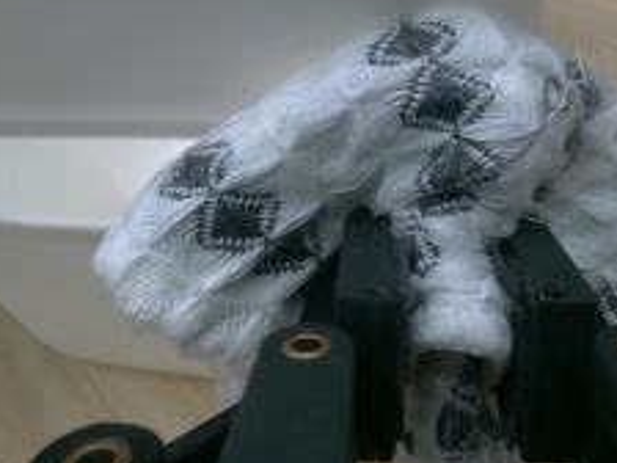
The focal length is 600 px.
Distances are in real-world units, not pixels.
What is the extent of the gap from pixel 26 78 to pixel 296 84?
0.201ft

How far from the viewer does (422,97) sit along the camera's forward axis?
2.91 inches

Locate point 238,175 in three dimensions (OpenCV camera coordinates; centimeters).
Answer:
(-0.9, -0.7, 8.0)

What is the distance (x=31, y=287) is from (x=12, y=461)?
0.062 m

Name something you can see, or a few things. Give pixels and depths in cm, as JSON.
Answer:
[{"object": "cloth", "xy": [450, 141], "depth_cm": 7.6}]

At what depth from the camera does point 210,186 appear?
0.269 ft

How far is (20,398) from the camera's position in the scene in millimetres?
223

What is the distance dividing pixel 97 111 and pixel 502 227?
6.7 centimetres

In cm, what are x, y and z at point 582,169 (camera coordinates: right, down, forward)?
(4.0, -0.9, 8.3)

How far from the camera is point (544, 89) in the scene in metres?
0.074

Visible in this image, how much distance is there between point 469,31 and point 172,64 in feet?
0.135

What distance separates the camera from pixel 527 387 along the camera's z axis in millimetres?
73

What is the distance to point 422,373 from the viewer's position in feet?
0.268

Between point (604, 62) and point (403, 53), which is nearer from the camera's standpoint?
point (403, 53)

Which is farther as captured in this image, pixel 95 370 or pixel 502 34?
pixel 95 370

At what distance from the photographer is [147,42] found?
8.4 centimetres

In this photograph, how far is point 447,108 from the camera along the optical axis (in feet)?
0.244

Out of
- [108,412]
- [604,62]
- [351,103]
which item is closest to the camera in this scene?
[351,103]
